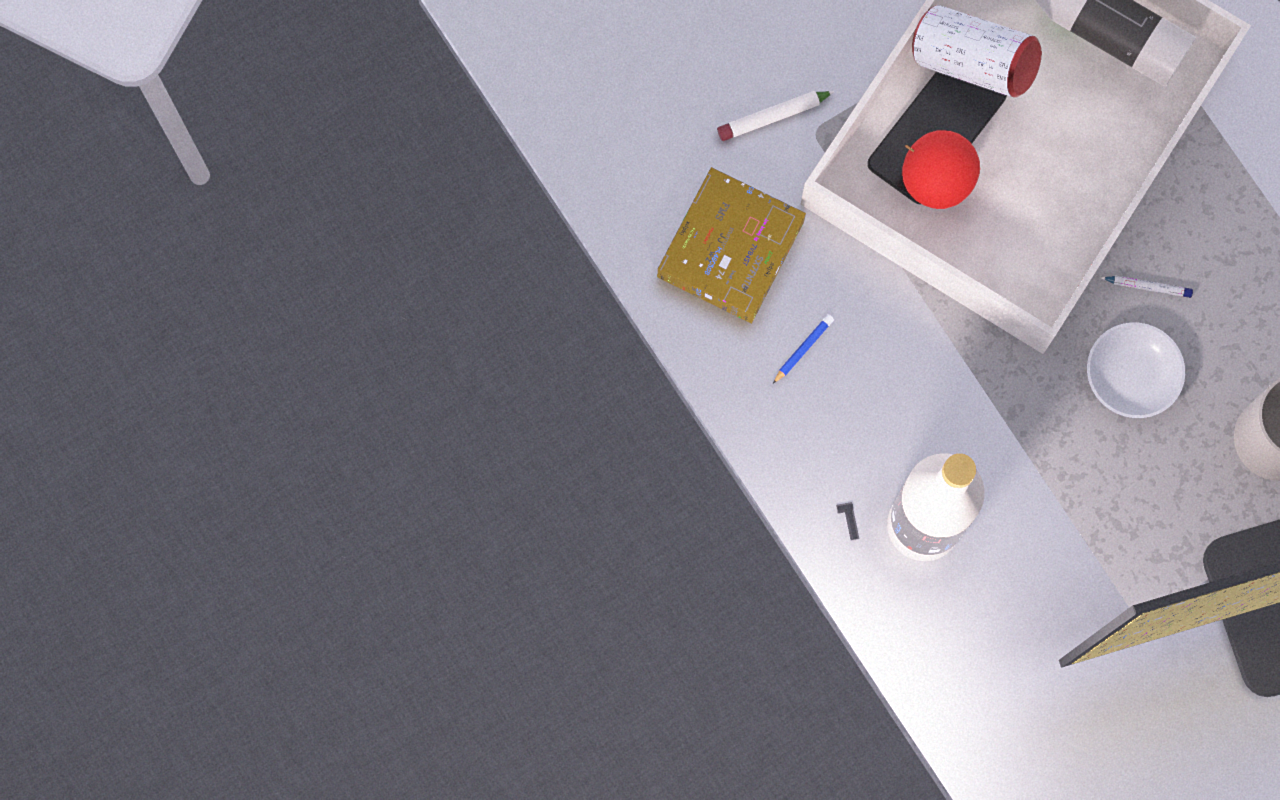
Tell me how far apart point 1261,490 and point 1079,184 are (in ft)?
1.23

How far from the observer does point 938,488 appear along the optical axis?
243.9 centimetres

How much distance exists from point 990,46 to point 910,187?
16.5 centimetres

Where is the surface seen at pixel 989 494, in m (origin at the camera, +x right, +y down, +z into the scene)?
(0.361, 0.098, 2.688)

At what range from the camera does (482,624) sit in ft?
11.61

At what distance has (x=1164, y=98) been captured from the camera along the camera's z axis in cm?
277.8

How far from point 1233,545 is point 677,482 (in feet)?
3.52

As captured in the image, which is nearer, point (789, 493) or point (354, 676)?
point (789, 493)

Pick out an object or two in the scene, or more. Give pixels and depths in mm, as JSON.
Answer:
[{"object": "hex key", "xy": [849, 519], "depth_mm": 2674}, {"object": "bottle", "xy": [936, 506], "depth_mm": 2463}]

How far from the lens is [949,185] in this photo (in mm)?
2673

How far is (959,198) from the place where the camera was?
2.69 m

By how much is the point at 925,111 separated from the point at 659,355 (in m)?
0.39

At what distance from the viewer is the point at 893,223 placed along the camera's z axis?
2.75m

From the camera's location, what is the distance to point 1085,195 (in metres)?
2.75

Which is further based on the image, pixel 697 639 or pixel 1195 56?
pixel 697 639

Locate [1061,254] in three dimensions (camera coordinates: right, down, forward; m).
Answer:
(0.444, -0.153, 2.740)

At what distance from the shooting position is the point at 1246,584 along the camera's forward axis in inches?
85.76
